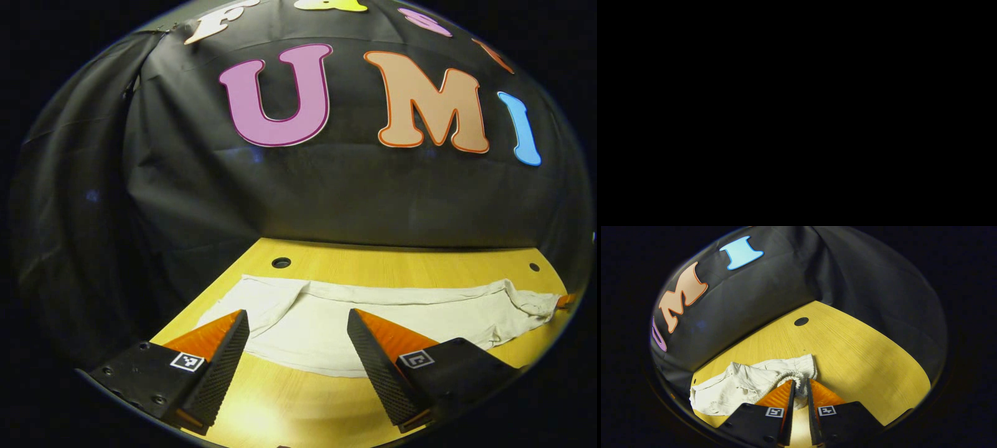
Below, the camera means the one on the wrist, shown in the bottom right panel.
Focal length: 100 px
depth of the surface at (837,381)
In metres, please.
0.158 m
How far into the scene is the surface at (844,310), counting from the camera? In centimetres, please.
53.3 cm
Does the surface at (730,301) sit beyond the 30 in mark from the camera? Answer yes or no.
no
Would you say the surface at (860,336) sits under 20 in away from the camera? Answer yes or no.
yes
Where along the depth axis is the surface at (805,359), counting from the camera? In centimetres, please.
20.0 cm
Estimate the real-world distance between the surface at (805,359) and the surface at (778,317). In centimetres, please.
32.5 cm
